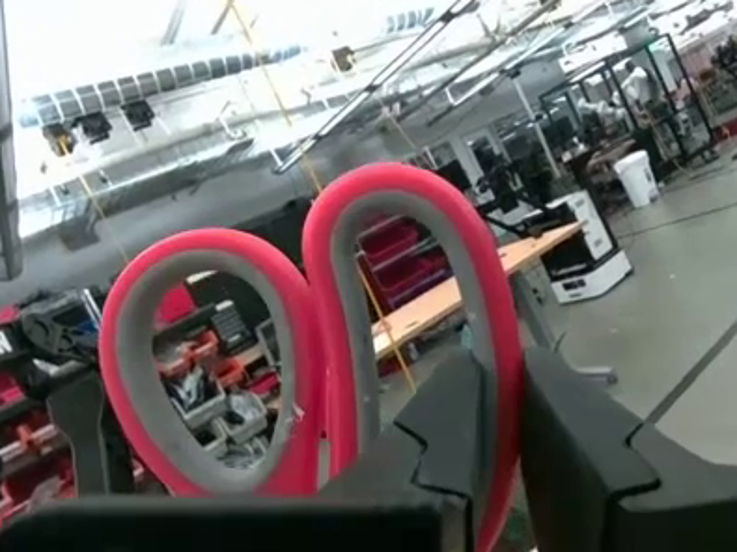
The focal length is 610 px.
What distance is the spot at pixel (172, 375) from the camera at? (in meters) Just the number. 2.1
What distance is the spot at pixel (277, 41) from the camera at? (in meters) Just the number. 4.7
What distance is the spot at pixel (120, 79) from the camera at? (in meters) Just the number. 4.0
